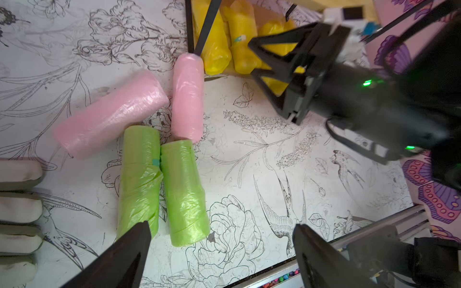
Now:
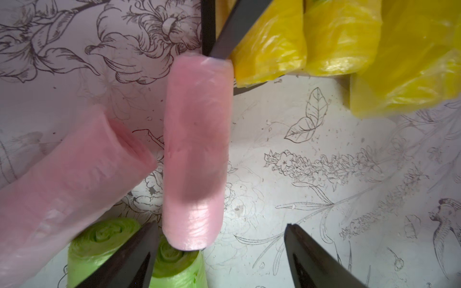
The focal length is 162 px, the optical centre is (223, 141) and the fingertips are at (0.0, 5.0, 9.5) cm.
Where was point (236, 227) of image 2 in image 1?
[212, 151]
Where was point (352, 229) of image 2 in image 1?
[284, 162]
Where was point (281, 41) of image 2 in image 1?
[219, 48]
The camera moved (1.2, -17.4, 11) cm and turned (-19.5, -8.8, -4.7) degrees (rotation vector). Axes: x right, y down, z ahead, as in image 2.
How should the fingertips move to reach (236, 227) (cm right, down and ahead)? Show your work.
Match in image 1: (212, 151)
Lens distortion: small
Corrected for the turn = (212, 151) rotated by (19.5, 8.8, 4.7) degrees = (239, 95)
Disparity in y = 95 - 227 = -132 px
Pixels from centre = 95 - 141 = -46 px
Depth = (focal length * move down - pixels from centre * move ahead) / disparity = (162 * (-17.4) - (-46) * 11) / (-132) = (-2818.8 - (-506)) / (-132) = -2312.8 / (-132) = 17.5 cm
Right of the camera ≈ 1.5 cm
Down from the camera ≈ 8.7 cm
From the fingertips = (right, down, depth) - fingertips = (1.5, 8.7, 17.5) - (0.0, 5.0, 9.5) = (1.5, 3.7, 8.0) cm
Between the fingers? no
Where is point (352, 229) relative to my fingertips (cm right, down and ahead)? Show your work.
Match in image 1: (284, 162)
Lens distortion: small
Corrected for the turn = (284, 162) rotated by (19.5, 8.8, 4.7) degrees = (316, 112)
Disparity in y = 112 - 229 = -117 px
Pixels from centre = 112 - 141 = -29 px
Depth = (focal length * move down - pixels from centre * move ahead) / disparity = (162 * (-17.4) - (-29) * 11) / (-117) = (-2818.8 - (-319)) / (-117) = -2499.8 / (-117) = 21.4 cm
Right of the camera ≈ 17.2 cm
Down from the camera ≈ 11.0 cm
From the fingertips = (right, down, depth) - fingertips = (17.2, 11.0, 21.4) - (0.0, 5.0, 9.5) = (17.2, 6.0, 11.9) cm
Between the fingers? no
